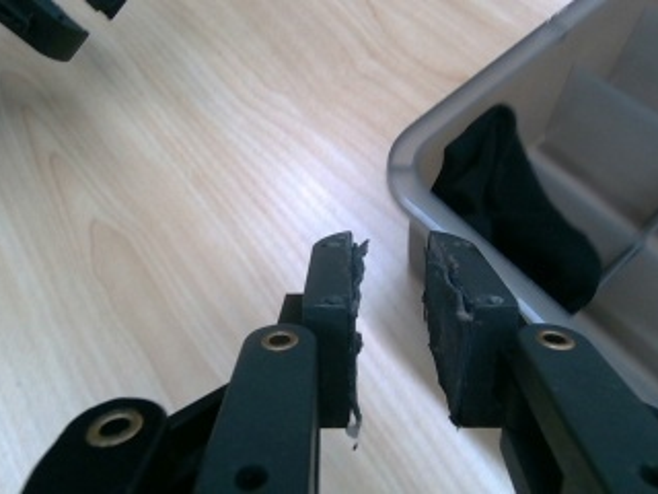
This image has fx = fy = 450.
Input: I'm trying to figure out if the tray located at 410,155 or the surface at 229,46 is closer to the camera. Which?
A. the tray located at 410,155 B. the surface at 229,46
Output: A. the tray located at 410,155
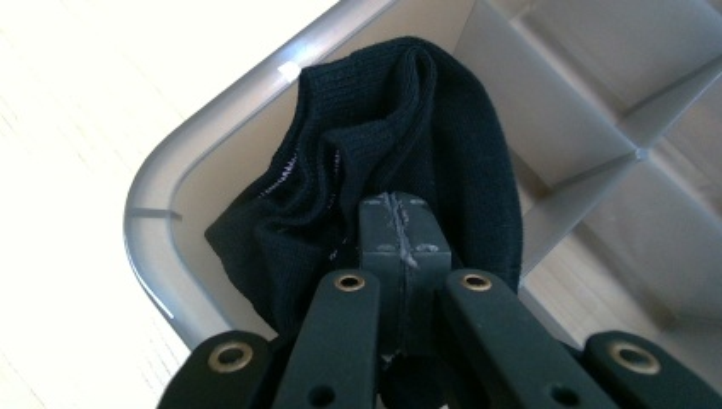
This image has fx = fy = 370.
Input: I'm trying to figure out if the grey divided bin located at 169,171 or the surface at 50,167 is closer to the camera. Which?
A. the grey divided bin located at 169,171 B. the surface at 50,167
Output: A. the grey divided bin located at 169,171
